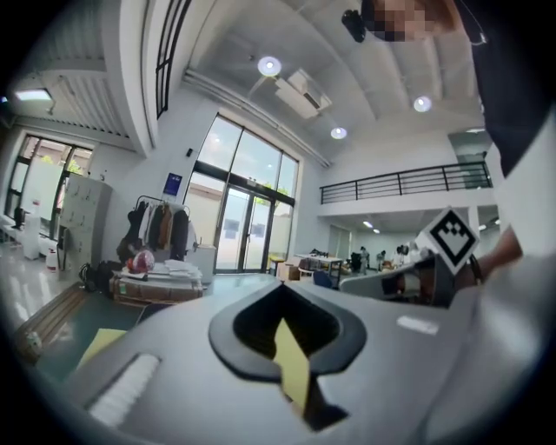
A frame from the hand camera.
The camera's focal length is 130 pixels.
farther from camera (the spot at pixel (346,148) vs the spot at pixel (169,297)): spot at pixel (346,148)
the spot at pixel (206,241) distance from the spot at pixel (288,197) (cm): 307
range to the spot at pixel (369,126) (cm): 404
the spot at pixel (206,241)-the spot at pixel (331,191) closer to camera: spot at pixel (206,241)
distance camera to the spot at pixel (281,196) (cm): 451
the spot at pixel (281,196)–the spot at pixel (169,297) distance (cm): 400
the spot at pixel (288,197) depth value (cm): 472
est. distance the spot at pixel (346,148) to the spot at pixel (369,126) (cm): 137
